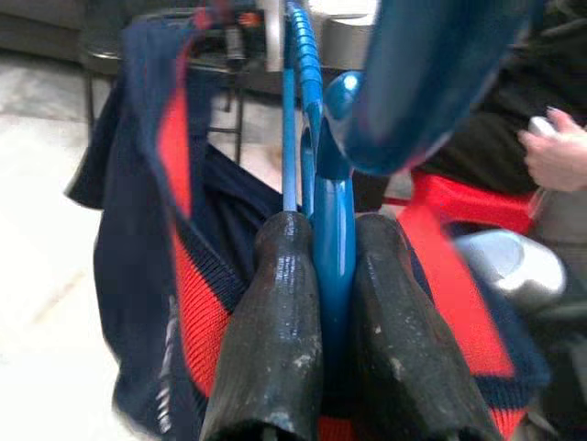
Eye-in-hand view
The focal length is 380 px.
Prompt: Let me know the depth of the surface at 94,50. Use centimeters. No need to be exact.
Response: Maybe 77 centimeters.

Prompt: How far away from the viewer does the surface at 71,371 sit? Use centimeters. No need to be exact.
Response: Somewhere near 78 centimeters.

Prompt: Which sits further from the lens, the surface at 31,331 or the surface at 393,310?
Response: That's the surface at 31,331.

